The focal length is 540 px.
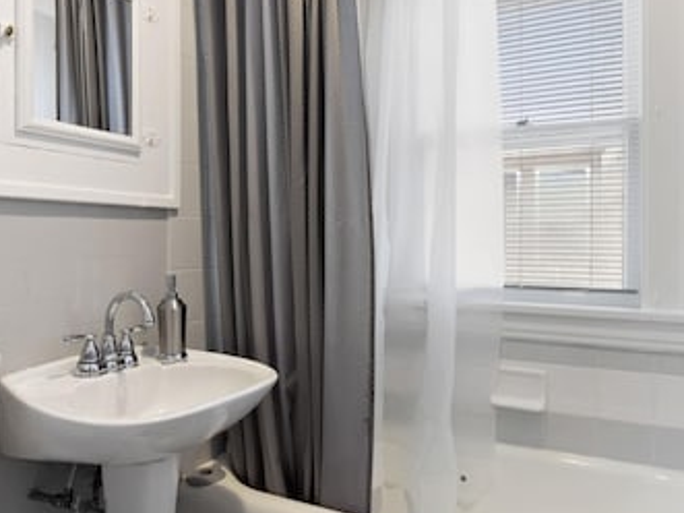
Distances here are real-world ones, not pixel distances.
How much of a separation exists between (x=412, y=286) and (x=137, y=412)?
0.86m

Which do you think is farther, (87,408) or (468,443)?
(468,443)

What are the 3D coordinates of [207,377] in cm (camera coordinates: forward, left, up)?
(126, 32, -28)

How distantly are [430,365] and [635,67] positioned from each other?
3.62ft

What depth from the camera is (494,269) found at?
1593 millimetres

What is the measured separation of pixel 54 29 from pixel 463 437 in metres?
1.47

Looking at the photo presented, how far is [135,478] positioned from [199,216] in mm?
754

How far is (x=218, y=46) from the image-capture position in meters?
1.48

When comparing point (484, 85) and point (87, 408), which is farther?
point (484, 85)

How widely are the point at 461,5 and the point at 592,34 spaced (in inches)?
18.5

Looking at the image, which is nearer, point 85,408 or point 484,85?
point 85,408

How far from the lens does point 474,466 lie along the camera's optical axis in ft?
5.18

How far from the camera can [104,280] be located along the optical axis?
1.30 meters

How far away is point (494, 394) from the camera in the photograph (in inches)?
68.0

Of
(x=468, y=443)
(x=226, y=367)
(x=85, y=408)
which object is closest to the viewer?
(x=85, y=408)

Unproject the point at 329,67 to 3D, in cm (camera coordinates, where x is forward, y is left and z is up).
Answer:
(129, 3, 45)

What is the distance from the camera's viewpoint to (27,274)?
1.12 m

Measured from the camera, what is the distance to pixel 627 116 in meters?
1.69

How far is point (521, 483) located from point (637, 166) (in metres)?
1.03

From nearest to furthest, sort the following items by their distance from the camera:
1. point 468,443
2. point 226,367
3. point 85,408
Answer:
1. point 85,408
2. point 226,367
3. point 468,443

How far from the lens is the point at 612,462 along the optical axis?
1647 millimetres

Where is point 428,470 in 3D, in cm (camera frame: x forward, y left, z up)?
(154, -24, -60)

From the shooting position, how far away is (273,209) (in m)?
1.36
